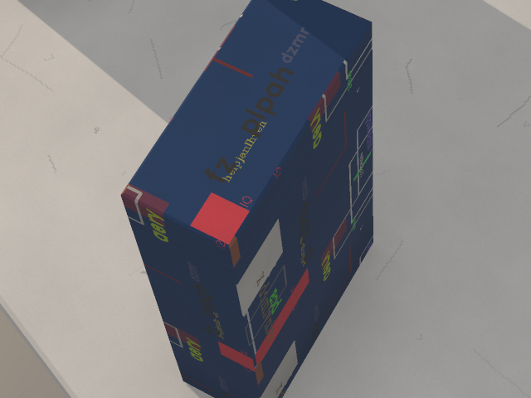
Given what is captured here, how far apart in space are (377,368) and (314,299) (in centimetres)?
4.7

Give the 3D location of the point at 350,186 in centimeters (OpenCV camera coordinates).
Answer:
(3.1, -0.4, 54.5)

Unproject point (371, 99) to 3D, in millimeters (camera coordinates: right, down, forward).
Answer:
(36, -34, 517)

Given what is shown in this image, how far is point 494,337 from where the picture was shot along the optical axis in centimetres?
60.2

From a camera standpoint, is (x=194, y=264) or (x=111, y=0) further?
(x=111, y=0)

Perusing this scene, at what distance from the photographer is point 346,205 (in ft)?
1.81

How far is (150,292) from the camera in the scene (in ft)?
2.03

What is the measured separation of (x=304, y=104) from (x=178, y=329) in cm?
11.8

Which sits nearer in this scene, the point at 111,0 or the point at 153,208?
the point at 153,208

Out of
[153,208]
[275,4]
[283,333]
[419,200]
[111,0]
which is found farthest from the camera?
[111,0]

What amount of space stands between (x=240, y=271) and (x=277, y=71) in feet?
0.21

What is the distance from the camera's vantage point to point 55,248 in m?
0.63

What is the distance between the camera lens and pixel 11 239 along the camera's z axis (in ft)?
2.08

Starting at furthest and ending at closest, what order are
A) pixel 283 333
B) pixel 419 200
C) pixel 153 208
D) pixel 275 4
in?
pixel 419 200
pixel 283 333
pixel 275 4
pixel 153 208

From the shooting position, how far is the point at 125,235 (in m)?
0.63

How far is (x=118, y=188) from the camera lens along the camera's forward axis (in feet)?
2.11

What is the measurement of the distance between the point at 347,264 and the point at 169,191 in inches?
6.21

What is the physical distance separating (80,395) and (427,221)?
158mm

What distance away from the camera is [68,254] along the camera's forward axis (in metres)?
0.63

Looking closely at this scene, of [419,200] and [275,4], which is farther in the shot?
[419,200]

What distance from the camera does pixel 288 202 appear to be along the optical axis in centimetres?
47.9

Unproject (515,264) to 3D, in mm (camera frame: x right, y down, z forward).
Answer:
(101, 27, 615)

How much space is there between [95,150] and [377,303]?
0.458ft
